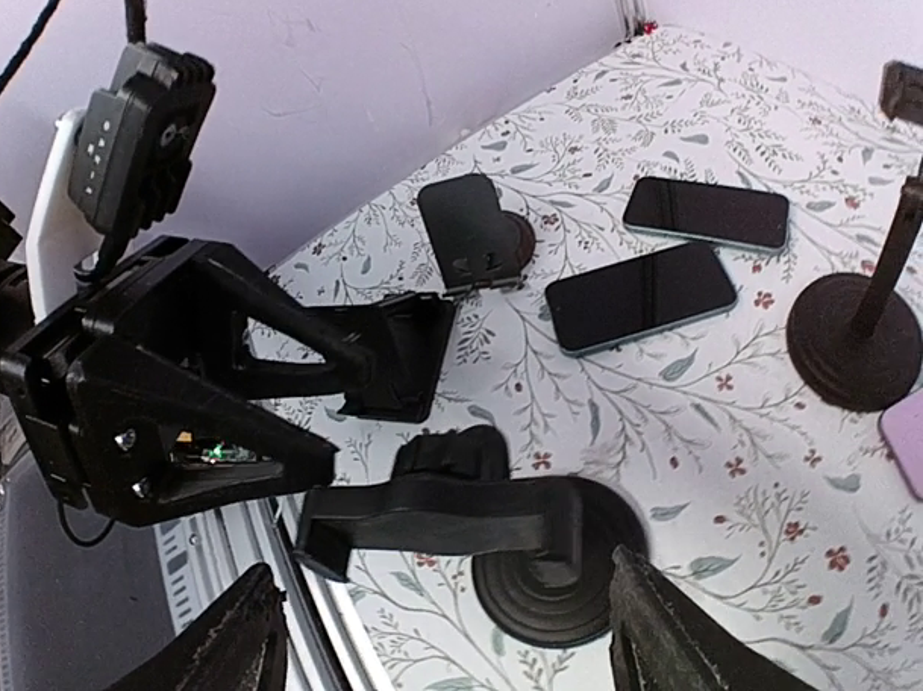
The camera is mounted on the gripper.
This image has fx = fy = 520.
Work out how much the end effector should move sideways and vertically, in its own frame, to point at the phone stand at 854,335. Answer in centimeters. 28.7 centimeters right, 3.9 centimeters down
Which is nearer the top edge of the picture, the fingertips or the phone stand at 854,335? The phone stand at 854,335
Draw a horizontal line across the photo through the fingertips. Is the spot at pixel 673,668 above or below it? Below
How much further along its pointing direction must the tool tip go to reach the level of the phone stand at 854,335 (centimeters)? About 18.5 centimeters
